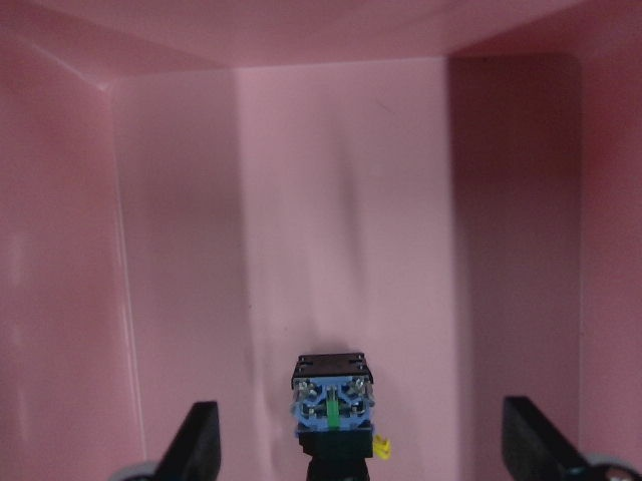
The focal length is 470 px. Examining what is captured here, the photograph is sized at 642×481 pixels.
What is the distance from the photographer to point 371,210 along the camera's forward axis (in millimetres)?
217

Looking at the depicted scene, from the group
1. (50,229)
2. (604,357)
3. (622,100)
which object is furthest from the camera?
(604,357)

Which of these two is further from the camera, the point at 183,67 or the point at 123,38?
the point at 183,67

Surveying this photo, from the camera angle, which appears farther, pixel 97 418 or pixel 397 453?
pixel 397 453

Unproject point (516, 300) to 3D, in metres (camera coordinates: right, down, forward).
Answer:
(0.092, 0.027, 0.220)

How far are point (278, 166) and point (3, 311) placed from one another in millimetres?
120

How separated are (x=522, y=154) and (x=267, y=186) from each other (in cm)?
11.8

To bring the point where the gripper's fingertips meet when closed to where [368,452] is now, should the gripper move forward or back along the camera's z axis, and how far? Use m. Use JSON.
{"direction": "forward", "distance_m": 0.037}

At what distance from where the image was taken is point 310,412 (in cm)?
20.1

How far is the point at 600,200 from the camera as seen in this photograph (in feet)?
0.679

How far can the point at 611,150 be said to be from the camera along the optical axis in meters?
0.198

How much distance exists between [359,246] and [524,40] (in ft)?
0.369

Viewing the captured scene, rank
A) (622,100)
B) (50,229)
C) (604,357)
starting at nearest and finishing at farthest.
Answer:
(50,229) → (622,100) → (604,357)

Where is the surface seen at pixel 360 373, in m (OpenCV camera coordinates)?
(0.016, 0.056, 0.198)

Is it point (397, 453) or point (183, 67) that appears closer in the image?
point (183, 67)

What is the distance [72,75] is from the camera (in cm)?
18.6

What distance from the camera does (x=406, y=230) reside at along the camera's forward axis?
218 millimetres

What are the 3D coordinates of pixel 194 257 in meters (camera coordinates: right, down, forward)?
(-0.060, 0.007, 0.219)

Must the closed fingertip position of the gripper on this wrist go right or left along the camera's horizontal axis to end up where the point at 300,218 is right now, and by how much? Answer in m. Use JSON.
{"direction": "left", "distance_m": 0.022}

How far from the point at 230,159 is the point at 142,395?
122mm

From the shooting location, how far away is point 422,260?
0.219 meters

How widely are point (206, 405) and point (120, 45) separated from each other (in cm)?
13.7

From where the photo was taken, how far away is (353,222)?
0.715 feet

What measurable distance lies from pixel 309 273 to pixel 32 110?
0.417 ft

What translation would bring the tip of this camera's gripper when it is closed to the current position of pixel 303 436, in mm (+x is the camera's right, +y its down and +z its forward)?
(-20, 26, 39)

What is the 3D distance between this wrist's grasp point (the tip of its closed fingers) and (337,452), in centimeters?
4.9

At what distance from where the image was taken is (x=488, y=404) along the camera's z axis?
0.226 m
